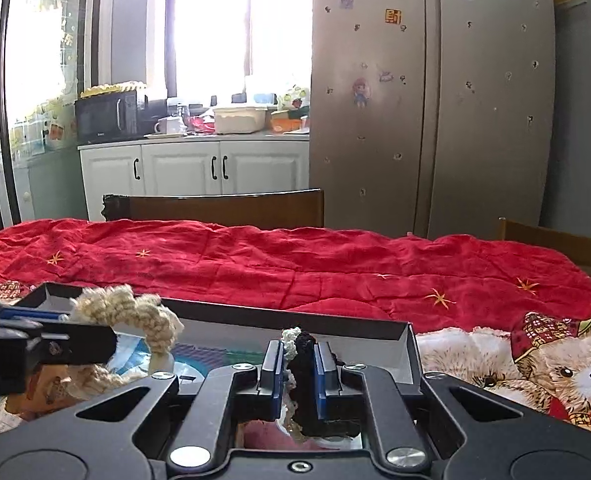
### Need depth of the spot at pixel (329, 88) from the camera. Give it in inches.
46.8

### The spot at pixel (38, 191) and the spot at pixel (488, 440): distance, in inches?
88.1

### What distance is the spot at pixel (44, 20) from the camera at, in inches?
57.5

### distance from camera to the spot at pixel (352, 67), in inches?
45.2

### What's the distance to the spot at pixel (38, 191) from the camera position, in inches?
66.8

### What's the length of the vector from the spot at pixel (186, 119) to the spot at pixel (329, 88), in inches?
38.3

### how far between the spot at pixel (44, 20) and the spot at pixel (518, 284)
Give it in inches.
95.4

